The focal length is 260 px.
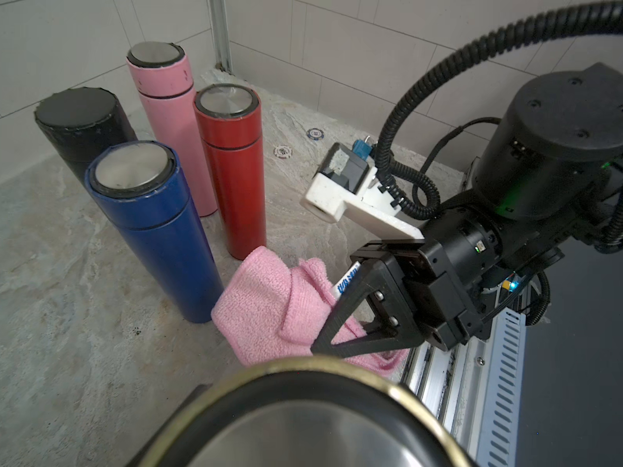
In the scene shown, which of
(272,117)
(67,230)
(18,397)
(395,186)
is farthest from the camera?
(272,117)

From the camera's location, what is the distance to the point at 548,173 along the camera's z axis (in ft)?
0.50

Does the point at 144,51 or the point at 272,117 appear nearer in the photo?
the point at 144,51

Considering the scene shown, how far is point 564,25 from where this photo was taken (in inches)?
5.36

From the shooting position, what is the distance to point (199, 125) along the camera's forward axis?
0.805ft

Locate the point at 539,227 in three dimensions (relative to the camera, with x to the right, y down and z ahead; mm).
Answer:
(167, -4, 199)

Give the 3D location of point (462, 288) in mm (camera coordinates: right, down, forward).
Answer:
(94, 33, 166)

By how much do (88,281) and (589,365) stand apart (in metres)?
0.71

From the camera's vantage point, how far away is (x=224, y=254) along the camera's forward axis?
1.329ft

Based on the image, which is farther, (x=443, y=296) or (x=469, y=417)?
(x=469, y=417)

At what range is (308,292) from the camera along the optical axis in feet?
0.64

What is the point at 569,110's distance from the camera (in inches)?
5.74

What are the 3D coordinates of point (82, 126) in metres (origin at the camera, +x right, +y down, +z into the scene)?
(-0.183, -0.080, 0.206)

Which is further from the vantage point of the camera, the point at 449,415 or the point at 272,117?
the point at 272,117

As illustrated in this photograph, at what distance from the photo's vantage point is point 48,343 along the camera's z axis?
1.006ft

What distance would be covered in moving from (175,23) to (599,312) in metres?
0.97

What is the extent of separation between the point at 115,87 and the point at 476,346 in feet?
2.65

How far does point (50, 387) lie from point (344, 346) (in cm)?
34.7

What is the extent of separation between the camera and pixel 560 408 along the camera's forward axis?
1.078 ft

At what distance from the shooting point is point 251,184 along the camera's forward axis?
0.30 metres

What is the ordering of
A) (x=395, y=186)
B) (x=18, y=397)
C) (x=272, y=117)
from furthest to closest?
(x=272, y=117) > (x=18, y=397) > (x=395, y=186)

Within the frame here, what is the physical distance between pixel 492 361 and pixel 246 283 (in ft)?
1.17

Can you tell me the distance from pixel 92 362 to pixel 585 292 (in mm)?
716
